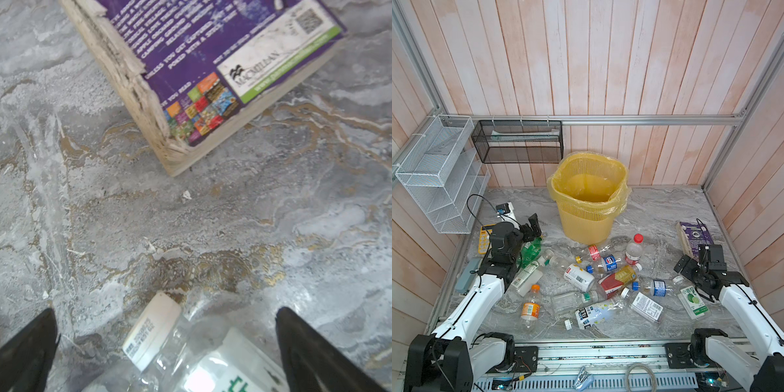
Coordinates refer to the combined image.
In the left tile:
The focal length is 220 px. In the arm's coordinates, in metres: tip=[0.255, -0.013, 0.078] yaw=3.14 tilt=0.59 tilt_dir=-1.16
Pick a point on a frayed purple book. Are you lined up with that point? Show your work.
Frayed purple book: pixel (206, 51)
Going straight down, the gripper lands at: (187, 275)
Gap right in the picture: about 0.019 m
Gap up in the picture: about 0.134 m
Picture right, in the arm's axes = (cos(yaw), sin(yaw)) = (cos(3.14), sin(3.14)) = (-1.000, 0.002)
Picture up, in the arm's axes = (-sin(yaw), cos(yaw)) = (-0.002, -1.000)
Move = gap right * picture right + gap up * picture up = 0.019 * (-1.000, 0.002) + 0.134 * (-0.002, -1.000) = (-0.019, -0.134) m
Goal = tip + move = (0.255, -0.013) + (-0.019, -0.134) = (0.236, -0.147) m
Distance to move = sqrt((-0.019)^2 + (-0.134)^2) = 0.135 m
Lined up (within 0.02 m)? 0.135 >= 0.02, so no
